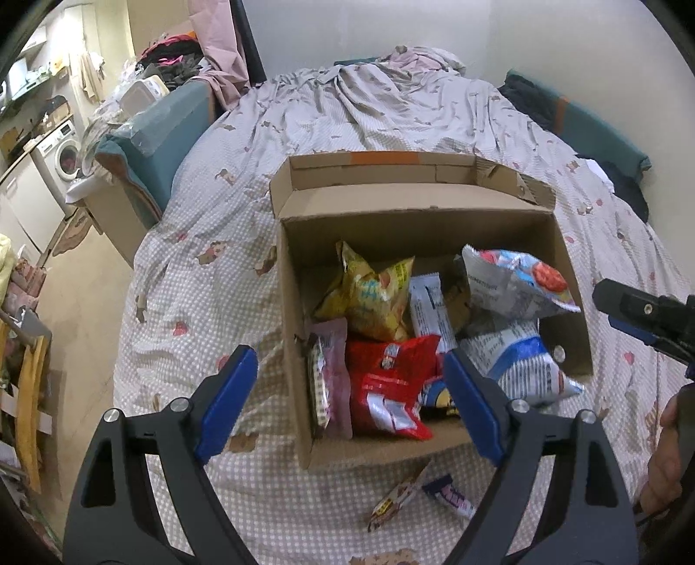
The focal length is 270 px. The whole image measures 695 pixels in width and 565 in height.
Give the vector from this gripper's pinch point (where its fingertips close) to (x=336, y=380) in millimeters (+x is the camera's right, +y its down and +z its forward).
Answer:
(-10, 51, 85)

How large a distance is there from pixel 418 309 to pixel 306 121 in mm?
648

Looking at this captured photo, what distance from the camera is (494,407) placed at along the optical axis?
0.07 meters

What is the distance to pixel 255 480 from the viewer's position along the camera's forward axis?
0.18m

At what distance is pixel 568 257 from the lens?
0.686ft

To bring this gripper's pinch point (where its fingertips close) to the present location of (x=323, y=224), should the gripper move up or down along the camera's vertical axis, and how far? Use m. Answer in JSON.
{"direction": "up", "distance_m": 0.078}

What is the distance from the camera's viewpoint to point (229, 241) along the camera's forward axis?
0.37 meters

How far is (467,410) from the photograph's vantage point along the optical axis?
0.266 feet

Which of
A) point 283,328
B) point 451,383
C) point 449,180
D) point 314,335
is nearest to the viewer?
point 451,383

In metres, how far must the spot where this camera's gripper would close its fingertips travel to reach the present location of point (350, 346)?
0.11

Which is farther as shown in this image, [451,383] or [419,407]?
[419,407]

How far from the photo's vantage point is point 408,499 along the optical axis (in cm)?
18.1

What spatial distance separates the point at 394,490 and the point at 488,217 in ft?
0.89

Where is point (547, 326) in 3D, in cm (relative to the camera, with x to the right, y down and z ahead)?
(23.2, 5.5, 24.6)

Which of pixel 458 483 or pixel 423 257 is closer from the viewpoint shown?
pixel 458 483

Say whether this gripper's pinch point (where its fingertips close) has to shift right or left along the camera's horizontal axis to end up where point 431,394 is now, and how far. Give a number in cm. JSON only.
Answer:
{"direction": "right", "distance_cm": 7.3}

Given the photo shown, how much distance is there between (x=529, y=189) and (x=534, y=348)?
203mm

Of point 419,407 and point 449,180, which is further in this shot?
point 449,180

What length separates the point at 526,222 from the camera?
0.784ft

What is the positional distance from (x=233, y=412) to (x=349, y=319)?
161 mm

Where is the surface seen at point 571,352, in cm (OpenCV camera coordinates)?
(24.0, 7.9, 20.6)

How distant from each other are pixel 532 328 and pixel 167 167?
56.8 cm

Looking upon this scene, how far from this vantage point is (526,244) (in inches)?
10.84

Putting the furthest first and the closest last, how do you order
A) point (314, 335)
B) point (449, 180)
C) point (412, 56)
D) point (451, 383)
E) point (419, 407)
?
point (412, 56) > point (449, 180) > point (314, 335) > point (419, 407) > point (451, 383)

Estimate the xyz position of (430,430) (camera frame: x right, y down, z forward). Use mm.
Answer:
(66, 123, 186)

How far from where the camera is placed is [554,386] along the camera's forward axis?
0.15 meters

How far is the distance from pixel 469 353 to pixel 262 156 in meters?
0.53
